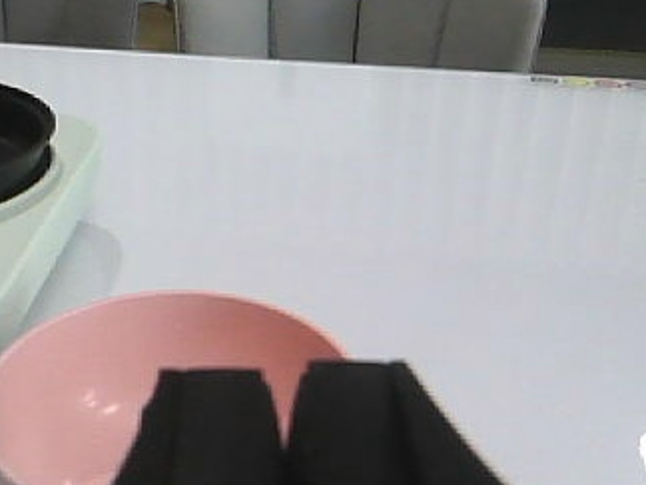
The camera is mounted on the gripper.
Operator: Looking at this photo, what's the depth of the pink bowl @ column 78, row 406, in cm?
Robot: 37 centimeters.
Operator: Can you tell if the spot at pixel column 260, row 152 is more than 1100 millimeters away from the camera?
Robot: No.
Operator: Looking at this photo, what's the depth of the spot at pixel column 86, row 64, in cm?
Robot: Roughly 86 centimeters from the viewpoint.
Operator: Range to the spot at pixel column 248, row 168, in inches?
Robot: Its depth is about 26 inches.
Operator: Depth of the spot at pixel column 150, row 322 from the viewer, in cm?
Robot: Its depth is about 39 centimeters.
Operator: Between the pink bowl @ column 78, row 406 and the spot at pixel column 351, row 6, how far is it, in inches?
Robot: The distance is about 41 inches.
